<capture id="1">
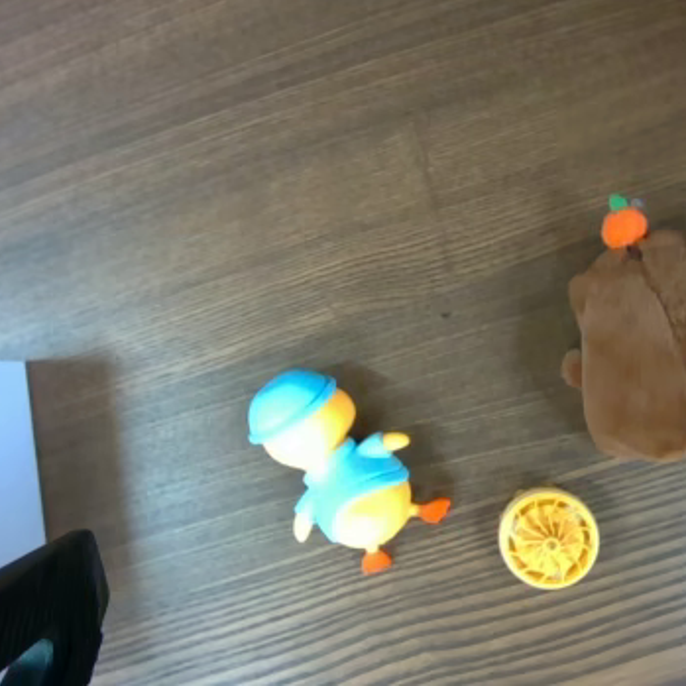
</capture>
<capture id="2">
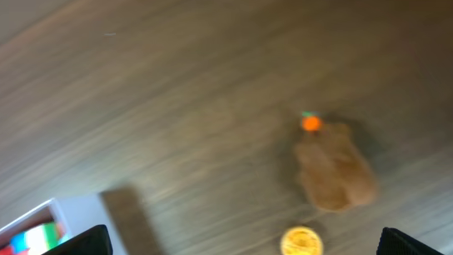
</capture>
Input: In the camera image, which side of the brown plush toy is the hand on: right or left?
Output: left
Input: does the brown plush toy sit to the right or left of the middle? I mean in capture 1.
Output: right
